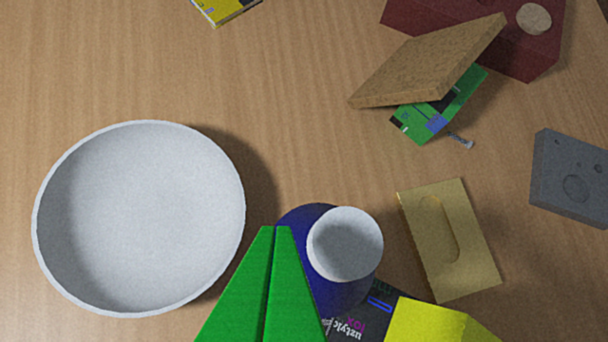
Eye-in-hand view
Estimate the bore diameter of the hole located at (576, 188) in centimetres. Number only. 2.9
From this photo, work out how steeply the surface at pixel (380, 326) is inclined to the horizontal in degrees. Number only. 0
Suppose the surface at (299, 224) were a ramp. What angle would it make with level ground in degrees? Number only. 63
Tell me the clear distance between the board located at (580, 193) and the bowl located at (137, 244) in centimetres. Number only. 27.5
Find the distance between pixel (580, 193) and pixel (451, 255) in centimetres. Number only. 15.5
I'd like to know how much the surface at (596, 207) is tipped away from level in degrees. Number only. 0
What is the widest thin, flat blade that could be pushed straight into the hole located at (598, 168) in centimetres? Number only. 0.9
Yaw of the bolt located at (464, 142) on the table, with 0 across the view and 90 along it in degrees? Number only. 27
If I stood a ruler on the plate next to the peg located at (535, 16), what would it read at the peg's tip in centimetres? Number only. 0.7
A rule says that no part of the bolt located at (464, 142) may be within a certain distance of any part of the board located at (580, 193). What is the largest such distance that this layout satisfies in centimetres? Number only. 6.8
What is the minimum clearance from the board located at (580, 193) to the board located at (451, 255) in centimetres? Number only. 6.7
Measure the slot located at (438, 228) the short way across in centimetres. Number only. 2.5
